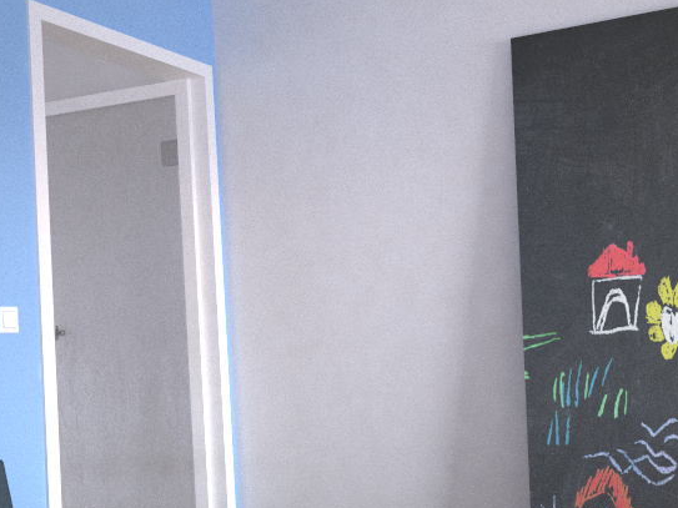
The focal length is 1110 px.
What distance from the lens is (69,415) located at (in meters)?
4.67

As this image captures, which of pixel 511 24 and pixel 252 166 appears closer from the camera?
pixel 511 24

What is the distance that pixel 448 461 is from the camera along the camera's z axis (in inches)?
158

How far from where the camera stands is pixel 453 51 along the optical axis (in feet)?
13.5

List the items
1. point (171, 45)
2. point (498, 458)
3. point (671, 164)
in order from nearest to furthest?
point (671, 164), point (498, 458), point (171, 45)

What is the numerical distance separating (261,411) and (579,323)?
54.7 inches

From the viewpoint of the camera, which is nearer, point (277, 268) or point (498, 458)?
point (498, 458)

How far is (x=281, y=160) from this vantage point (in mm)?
4432

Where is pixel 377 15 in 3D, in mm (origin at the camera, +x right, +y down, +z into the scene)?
(150, -915, 4263)

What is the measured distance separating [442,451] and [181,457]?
109 centimetres

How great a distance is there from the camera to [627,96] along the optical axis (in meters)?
3.72

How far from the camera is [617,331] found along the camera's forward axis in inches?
142

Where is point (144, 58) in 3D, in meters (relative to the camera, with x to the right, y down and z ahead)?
(-0.73, -0.73, 4.21)

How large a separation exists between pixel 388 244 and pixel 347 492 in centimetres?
96

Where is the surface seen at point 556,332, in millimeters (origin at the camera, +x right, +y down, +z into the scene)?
(739, 267, 3717)

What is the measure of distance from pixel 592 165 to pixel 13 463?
6.91 feet

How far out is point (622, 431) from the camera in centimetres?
356

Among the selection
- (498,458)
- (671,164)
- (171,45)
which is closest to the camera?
(671,164)

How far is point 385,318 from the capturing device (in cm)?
418

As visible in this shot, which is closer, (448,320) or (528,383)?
(528,383)

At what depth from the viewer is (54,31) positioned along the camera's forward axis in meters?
3.84

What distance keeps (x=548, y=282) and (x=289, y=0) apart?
5.25ft

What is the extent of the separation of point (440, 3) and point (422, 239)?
886mm
